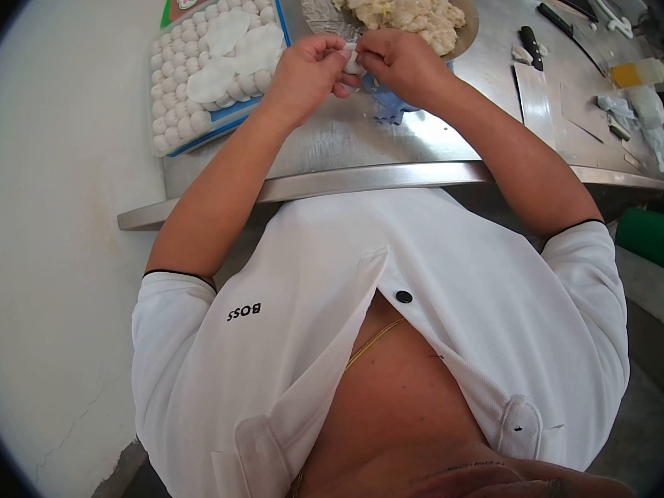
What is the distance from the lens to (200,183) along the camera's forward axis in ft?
0.79

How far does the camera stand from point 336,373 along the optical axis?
126 mm

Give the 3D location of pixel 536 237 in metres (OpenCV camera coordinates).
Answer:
(0.238, -0.011, 0.226)

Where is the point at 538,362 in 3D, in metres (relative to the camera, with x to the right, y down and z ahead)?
(0.130, 0.074, 0.110)

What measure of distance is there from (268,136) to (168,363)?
227 mm

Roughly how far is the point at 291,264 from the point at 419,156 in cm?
32.7

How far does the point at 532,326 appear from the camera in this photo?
12.9 centimetres

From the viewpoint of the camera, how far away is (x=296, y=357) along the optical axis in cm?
13.8

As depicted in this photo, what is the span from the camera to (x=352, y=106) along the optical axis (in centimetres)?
39.9

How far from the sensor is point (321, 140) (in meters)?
0.42

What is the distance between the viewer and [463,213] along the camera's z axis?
0.24 metres

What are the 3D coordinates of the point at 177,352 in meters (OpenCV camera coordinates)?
(-0.127, 0.086, 0.169)

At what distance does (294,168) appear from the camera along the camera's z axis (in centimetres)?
44.1

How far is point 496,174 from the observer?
0.23 metres
